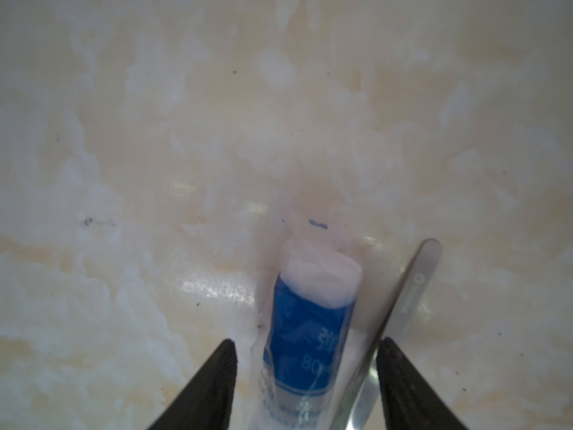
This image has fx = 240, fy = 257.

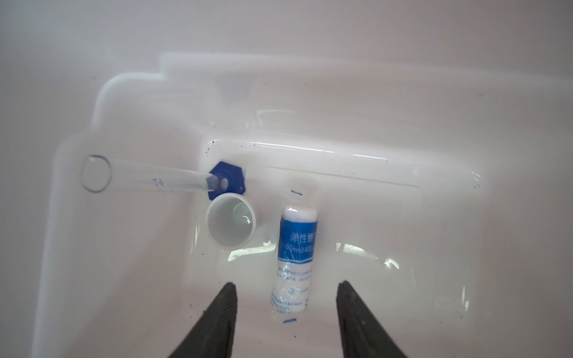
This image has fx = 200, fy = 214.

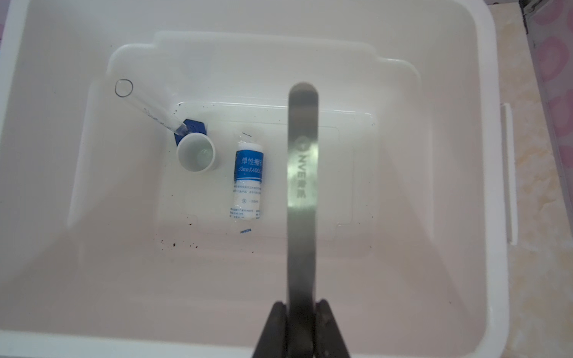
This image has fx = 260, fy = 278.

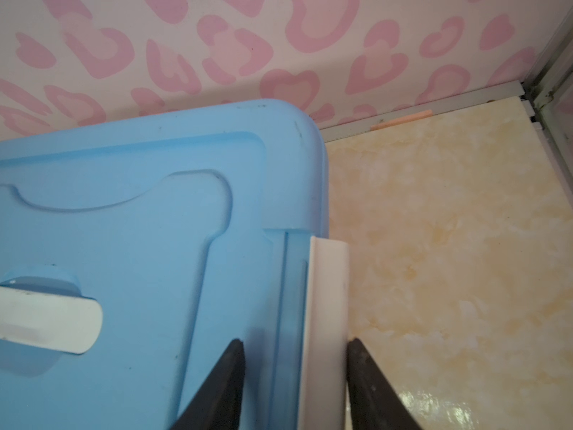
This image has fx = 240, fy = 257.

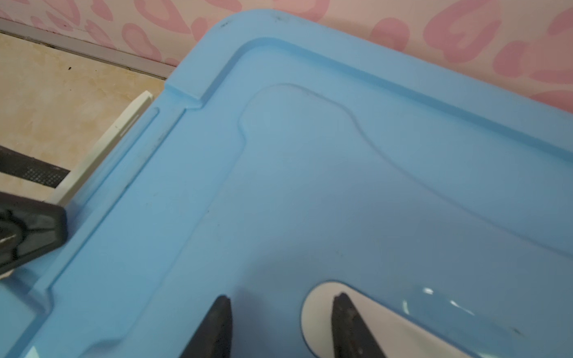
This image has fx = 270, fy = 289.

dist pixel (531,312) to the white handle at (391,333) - 0.049 meters.
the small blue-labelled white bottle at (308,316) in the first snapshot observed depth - 0.084 meters.
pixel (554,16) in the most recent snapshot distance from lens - 0.194 meters.
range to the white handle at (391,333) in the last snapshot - 0.098 meters.
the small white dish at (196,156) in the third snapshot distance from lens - 0.319 meters.
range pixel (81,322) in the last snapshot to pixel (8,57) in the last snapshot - 0.491 meters.
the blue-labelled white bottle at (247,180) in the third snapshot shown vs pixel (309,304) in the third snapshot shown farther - The blue-labelled white bottle at (247,180) in the third snapshot shown.
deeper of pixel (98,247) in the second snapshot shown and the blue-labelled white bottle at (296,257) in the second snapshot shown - The blue-labelled white bottle at (296,257) in the second snapshot shown.
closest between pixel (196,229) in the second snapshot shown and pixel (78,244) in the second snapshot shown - Pixel (78,244) in the second snapshot shown.
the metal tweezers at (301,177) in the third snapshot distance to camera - 0.073 meters.
